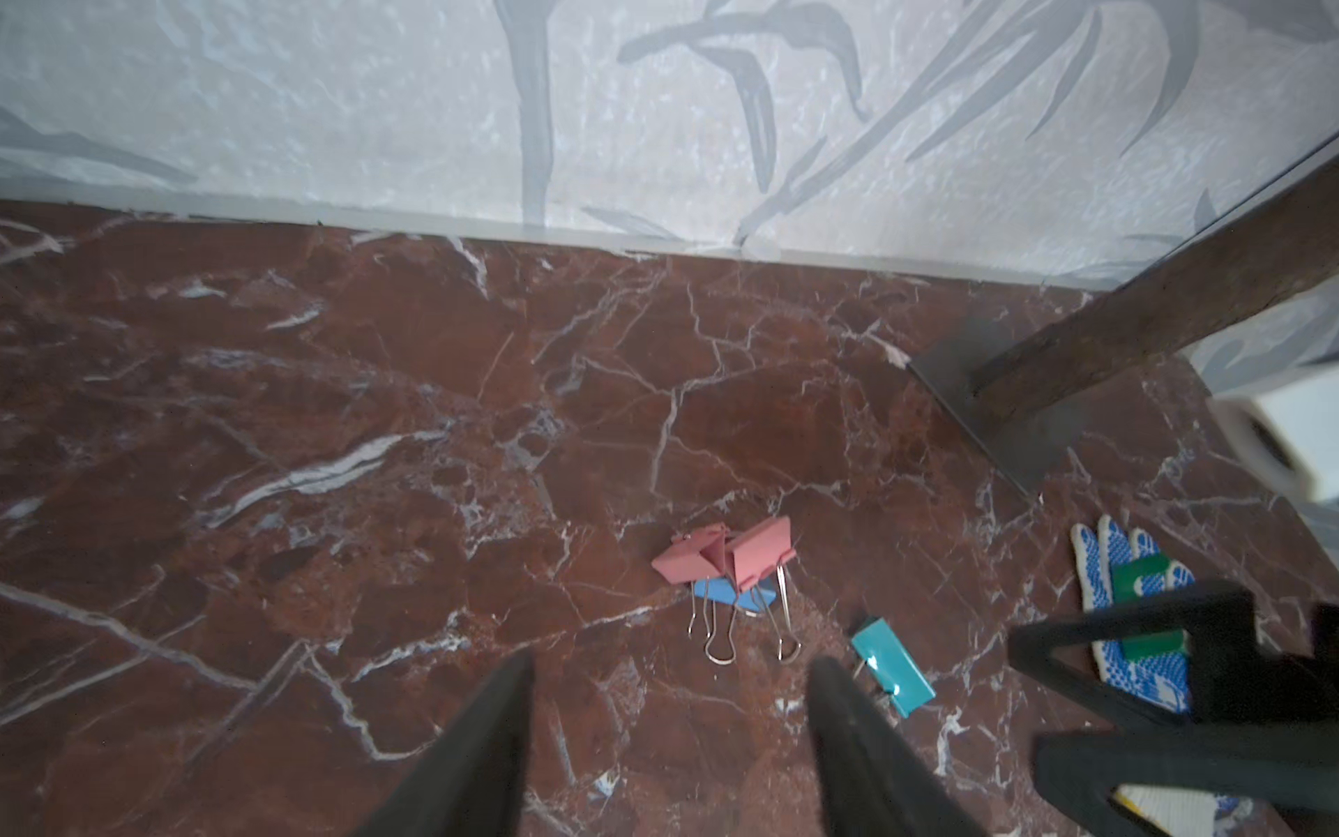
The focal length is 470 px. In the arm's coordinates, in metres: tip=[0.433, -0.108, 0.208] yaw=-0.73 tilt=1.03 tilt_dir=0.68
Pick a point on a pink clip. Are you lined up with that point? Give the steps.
Pink clip: pixel (760, 550)
Going straight down, the gripper lands at: (575, 705)
Offset right in the image ~ 0.100 m
Offset up in the image ~ 0.074 m
Image right, in the arm's axes = (cos(yaw), sin(yaw)) = (cos(-0.73), sin(-0.73)) = (0.745, -0.667)
Image up, in the arm's axes = (-sin(yaw), cos(yaw)) = (0.667, 0.745)
Move = offset right * image right + offset up * image up = 0.100 * (0.745, -0.667) + 0.074 * (0.667, 0.745) = (0.124, -0.012) m
Goal = tip + move = (0.433, -0.108) + (0.124, -0.012) = (0.557, -0.120) m
Distance to move = sqrt(0.124**2 + (-0.012)**2) = 0.125 m
Lined up (within 0.02 m)? 0.125 >= 0.02, so no
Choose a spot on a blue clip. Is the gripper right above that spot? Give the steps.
Blue clip: pixel (876, 643)
Going straight down, the gripper lands at: (575, 705)
Offset right in the image ~ 0.187 m
Offset up in the image ~ 0.031 m
Image right, in the arm's axes = (cos(yaw), sin(yaw)) = (cos(-0.73), sin(-0.73)) = (0.745, -0.667)
Image up, in the arm's axes = (-sin(yaw), cos(yaw)) = (0.667, 0.745)
Move = offset right * image right + offset up * image up = 0.187 * (0.745, -0.667) + 0.031 * (0.667, 0.745) = (0.160, -0.102) m
Goal = tip + move = (0.433, -0.108) + (0.160, -0.102) = (0.593, -0.210) m
Distance to move = sqrt(0.160**2 + (-0.102)**2) = 0.190 m
Lined up (within 0.02 m)? 0.190 >= 0.02, so no
